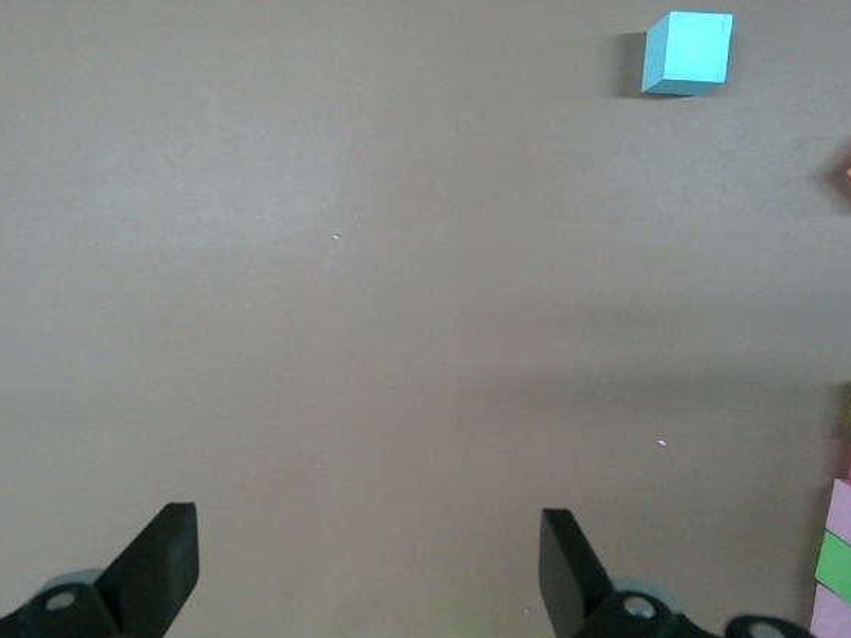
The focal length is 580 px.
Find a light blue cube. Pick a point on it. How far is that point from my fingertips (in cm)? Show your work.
Where the fingertips would meet: pixel (369, 538), depth ≈ 16.4 cm
Light blue cube: pixel (687, 47), depth ≈ 54.8 cm
Ahead = object depth − fingertip depth = 54.8 − 16.4 = 38.4 cm
Right of the fingertips ≈ 27.7 cm
Down from the fingertips ≈ -31.9 cm
Distance = √(ahead² + right² + down²) = √(38.4² + 27.7² + (-31.9)²) = 57.1 cm
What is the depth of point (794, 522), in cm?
67.6
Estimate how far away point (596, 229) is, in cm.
63.3
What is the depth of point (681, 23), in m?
0.545
